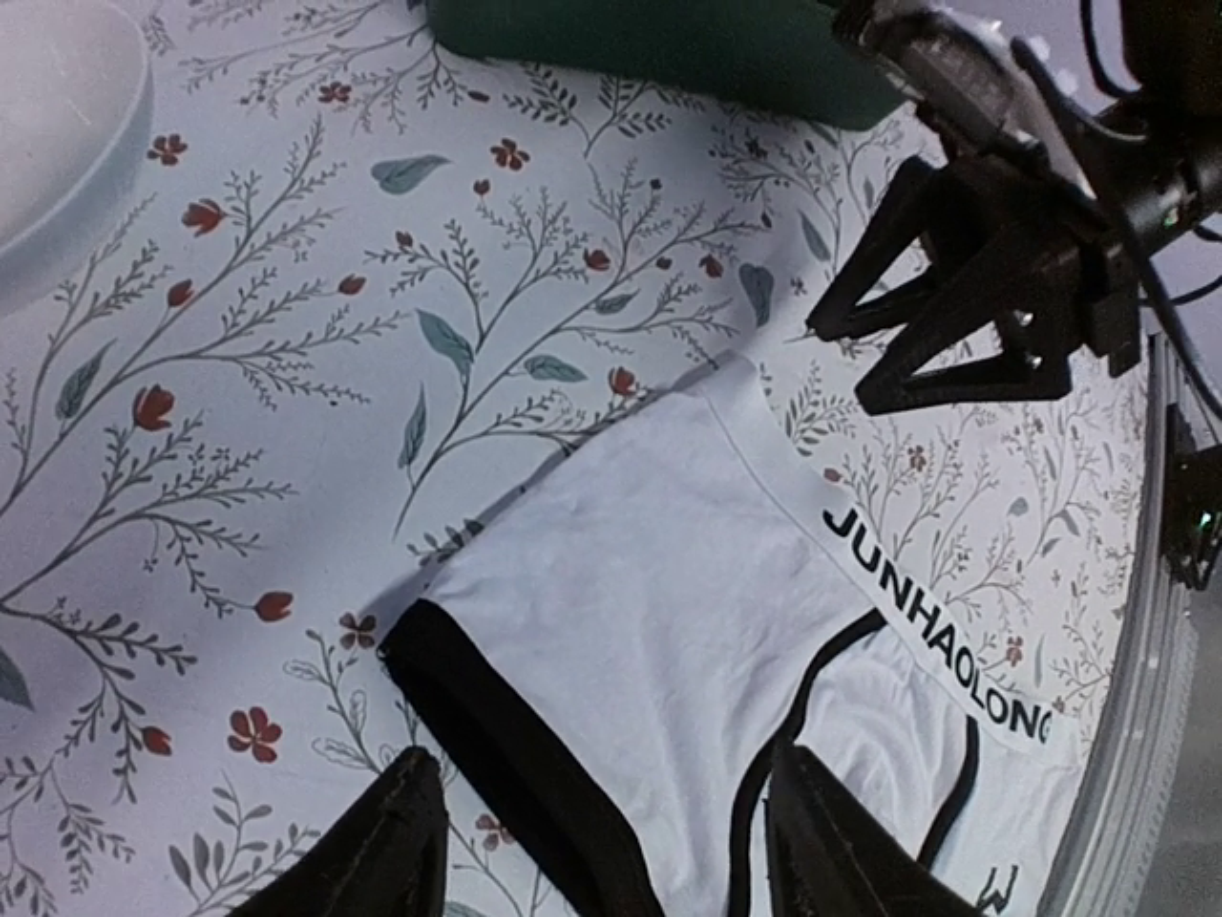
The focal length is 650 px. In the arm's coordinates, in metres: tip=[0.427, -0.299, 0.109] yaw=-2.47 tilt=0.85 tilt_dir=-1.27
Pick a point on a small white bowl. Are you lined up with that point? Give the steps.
Small white bowl: pixel (104, 56)
Spot straight below the gripper: (487, 726)
Error right in the picture ≈ -0.156 m
Error up in the picture ≈ 0.184 m
Picture right, in the arm's axes = (cos(yaw), sin(yaw)) = (cos(-2.47), sin(-2.47)) = (-0.783, -0.622)
Picture up, in the arm's axes = (-sin(yaw), cos(yaw)) = (0.622, -0.783)
Move = error right · picture right + error up · picture up = -0.156 · (-0.783, -0.622) + 0.184 · (0.622, -0.783) = (0.237, -0.047) m
Goal = tip + move = (0.427, -0.299) + (0.237, -0.047) = (0.664, -0.346) m
Length of the move = √(0.237² + (-0.047)²) = 0.242 m
Lined up (within 0.02 m)? 0.242 ≥ 0.02, so no
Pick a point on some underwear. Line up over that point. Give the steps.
Underwear: pixel (608, 660)
Spot straight below the gripper: (487, 726)
Error right in the picture ≈ 0.044 m
Error up in the picture ≈ 0.021 m
Picture right, in the arm's axes = (cos(yaw), sin(yaw)) = (cos(-2.47), sin(-2.47)) = (-0.783, -0.622)
Picture up, in the arm's axes = (-sin(yaw), cos(yaw)) = (0.622, -0.783)
Move = error right · picture right + error up · picture up = 0.044 · (-0.783, -0.622) + 0.021 · (0.622, -0.783) = (-0.021, -0.044) m
Goal = tip + move = (0.427, -0.299) + (-0.021, -0.044) = (0.406, -0.343) m
Length of the move = √((-0.021)² + (-0.044)²) = 0.049 m
Lined up before the move (within 0.02 m)? 0.049 ≥ 0.02, so no
